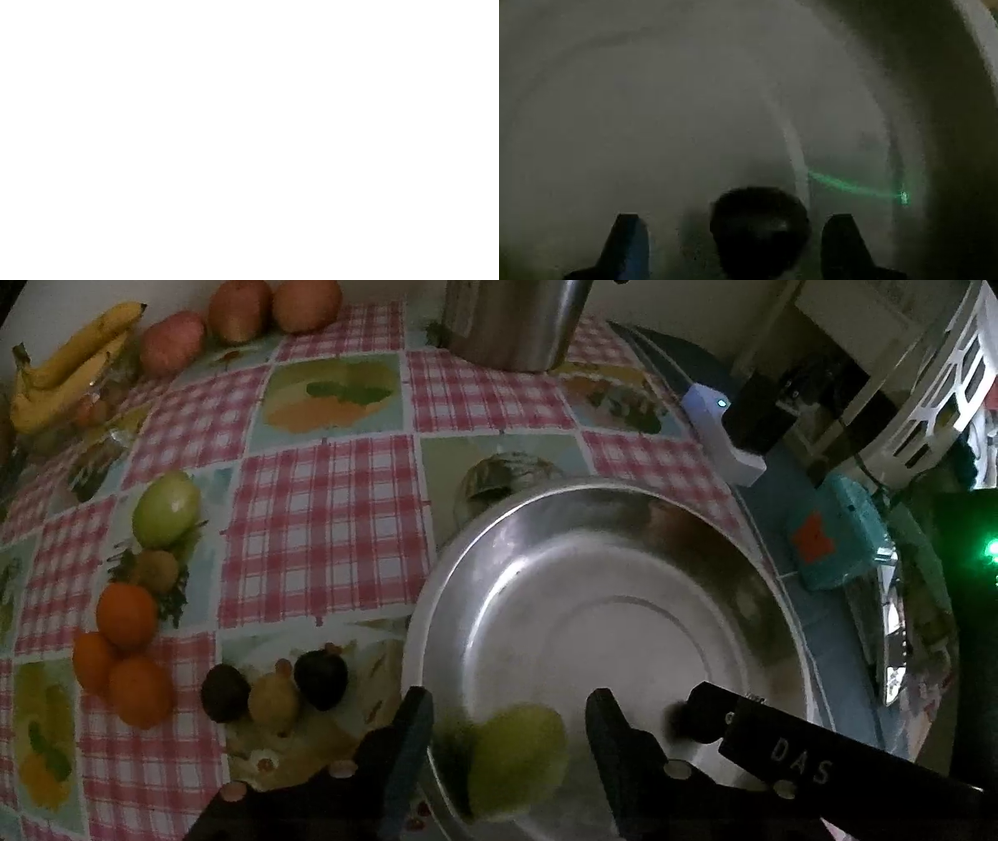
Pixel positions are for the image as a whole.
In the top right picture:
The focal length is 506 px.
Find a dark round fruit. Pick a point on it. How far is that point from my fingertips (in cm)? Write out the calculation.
Where the fingertips would meet: pixel (734, 237), depth ≈ 12.9 cm
Dark round fruit: pixel (760, 234), depth ≈ 13.0 cm
Ahead = object depth − fingertip depth = 13.0 − 12.9 = 0.1 cm
Right of the fingertips ≈ 0.7 cm
Down from the fingertips ≈ -0.1 cm
Total distance = √(ahead² + right² + down²) = √(0.1² + 0.7² + (-0.1)²) = 0.7 cm
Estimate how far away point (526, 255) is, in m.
0.160
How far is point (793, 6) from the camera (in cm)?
15.8
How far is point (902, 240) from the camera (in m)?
0.138
